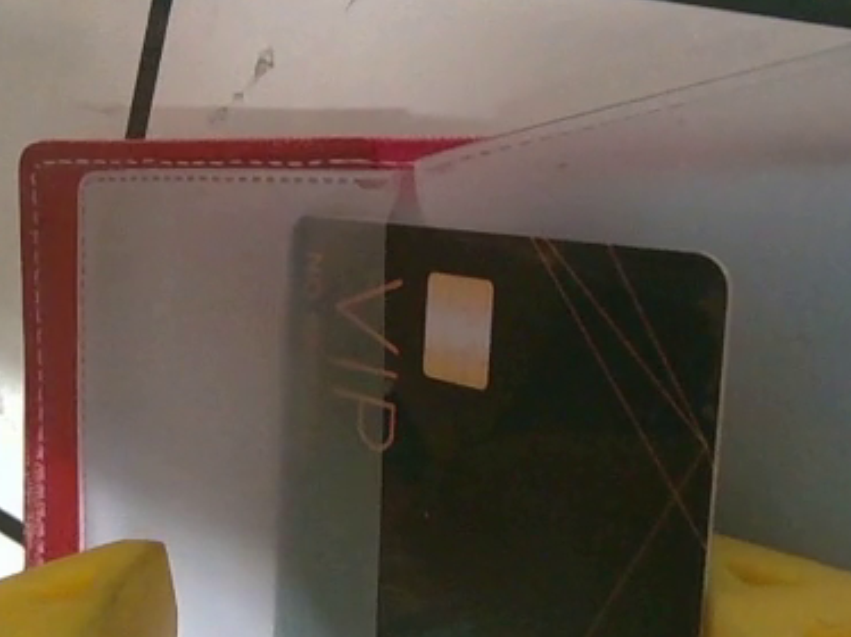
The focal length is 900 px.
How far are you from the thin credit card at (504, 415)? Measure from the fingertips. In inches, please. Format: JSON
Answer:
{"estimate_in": 0.8}
